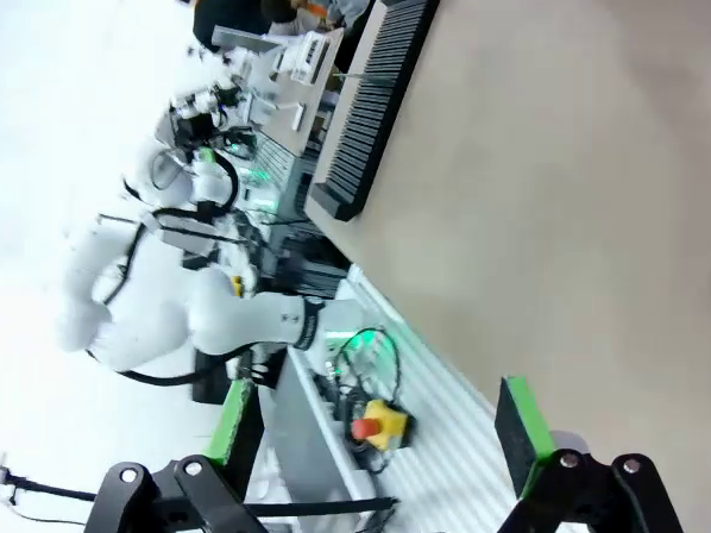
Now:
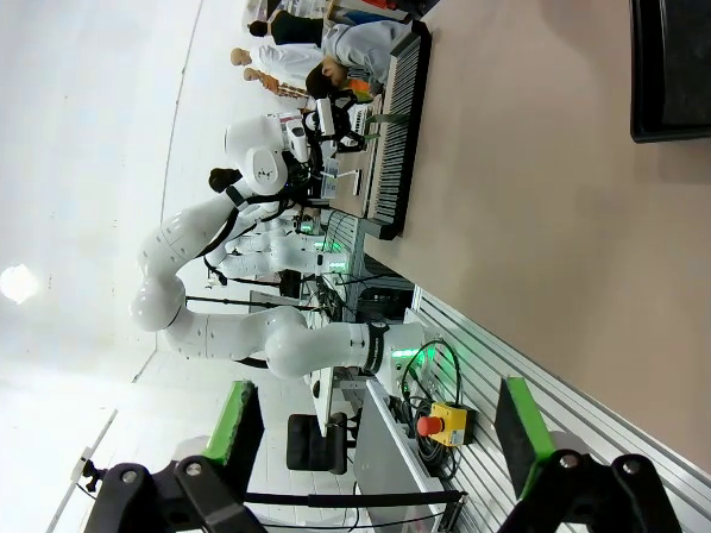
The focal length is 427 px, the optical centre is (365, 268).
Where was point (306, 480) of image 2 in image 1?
[207, 411]
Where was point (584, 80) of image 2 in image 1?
[663, 153]
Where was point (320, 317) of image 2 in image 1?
[238, 251]
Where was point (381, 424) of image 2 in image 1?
[302, 397]
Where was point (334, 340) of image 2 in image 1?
[265, 315]
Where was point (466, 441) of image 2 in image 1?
[402, 446]
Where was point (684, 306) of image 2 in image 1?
[709, 461]
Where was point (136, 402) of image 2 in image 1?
[41, 318]
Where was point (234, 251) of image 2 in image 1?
[158, 176]
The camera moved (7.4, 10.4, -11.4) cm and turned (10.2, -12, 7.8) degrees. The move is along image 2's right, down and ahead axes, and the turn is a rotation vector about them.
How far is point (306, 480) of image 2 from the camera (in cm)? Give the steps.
Match in image 1: (207, 411)
Lens distortion: too large to triangulate
Estimated depth ≈ 321.6 cm
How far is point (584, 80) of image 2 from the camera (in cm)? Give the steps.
Match in image 1: (663, 153)
Lens distortion: too large to triangulate
Estimated depth ≈ 36.4 cm
